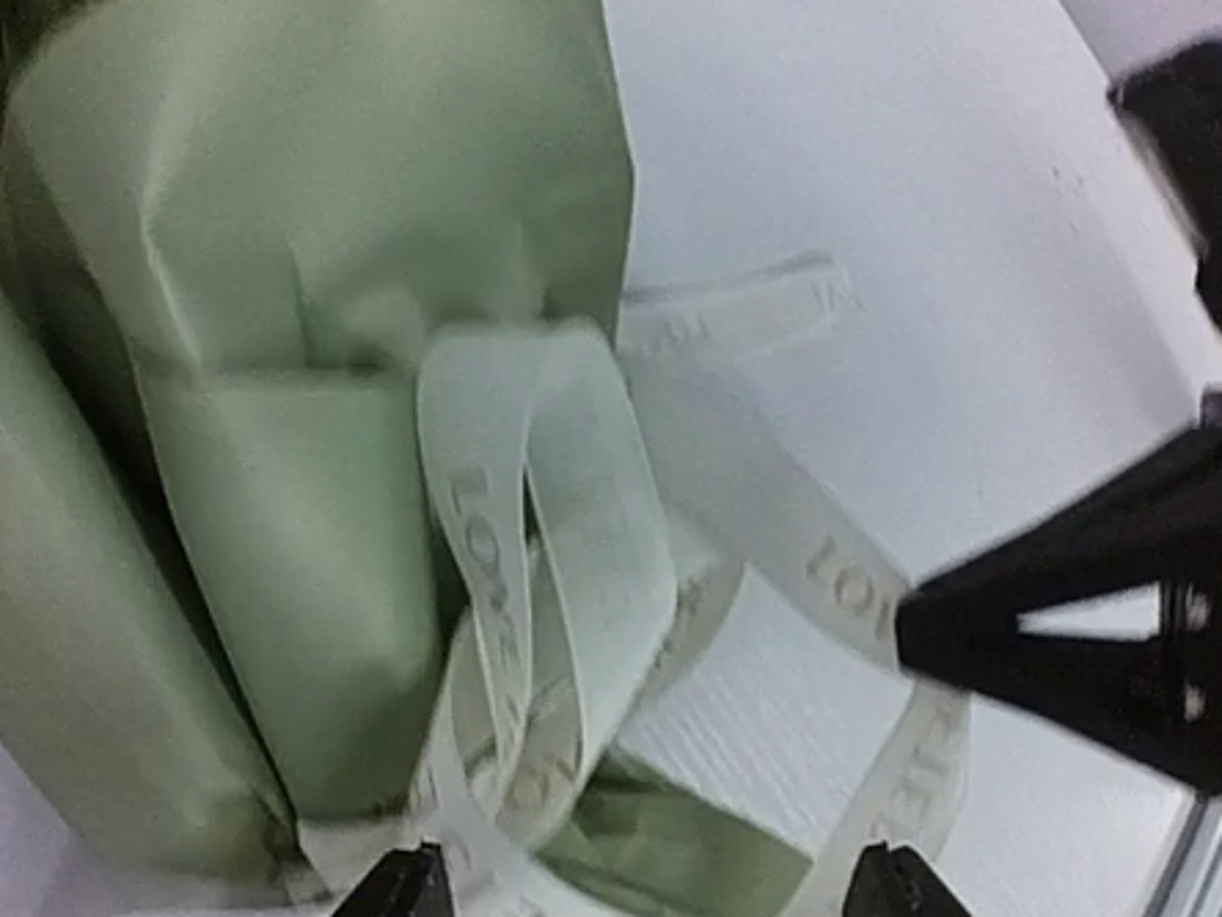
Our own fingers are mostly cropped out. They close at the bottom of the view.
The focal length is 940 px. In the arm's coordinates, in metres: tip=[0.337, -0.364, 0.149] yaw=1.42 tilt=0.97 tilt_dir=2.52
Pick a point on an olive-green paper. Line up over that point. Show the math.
Olive-green paper: at (328, 183)
Spot straight below the gripper: (346, 813)
Error right in the picture ~ -0.039 m
Error up in the picture ~ 0.099 m
Picture right, in the arm's axes = (cos(yaw), sin(yaw)) = (cos(1.42), sin(1.42)) = (0.150, 0.989)
Picture up, in the arm's axes = (-sin(yaw), cos(yaw)) = (-0.989, 0.150)
Move = error right * picture right + error up * picture up = -0.039 * (0.150, 0.989) + 0.099 * (-0.989, 0.150) = (-0.104, -0.024) m
New position = tip + move = (0.337, -0.364) + (-0.104, -0.024) = (0.233, -0.388) m
Length of the move = sqrt((-0.104)**2 + (-0.024)**2) = 0.107 m
Lined up already (within 0.02 m)? 0.107 >= 0.02, so no
